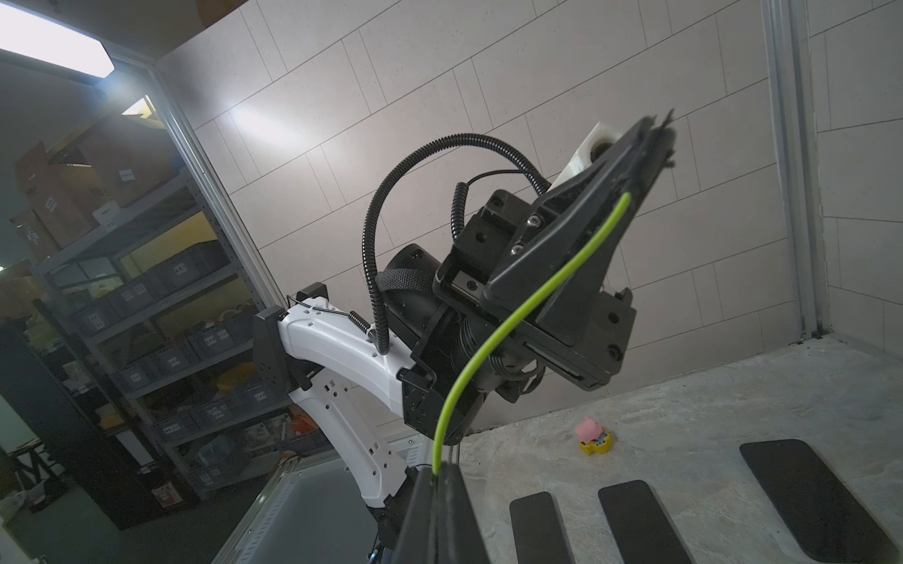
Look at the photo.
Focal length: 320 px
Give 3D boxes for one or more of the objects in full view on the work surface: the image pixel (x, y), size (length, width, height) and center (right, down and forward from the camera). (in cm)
1. pink and yellow toy: [593, 438]; [5.6, 2.8, 4.1]; [25.5, 26.0, 56.0] cm

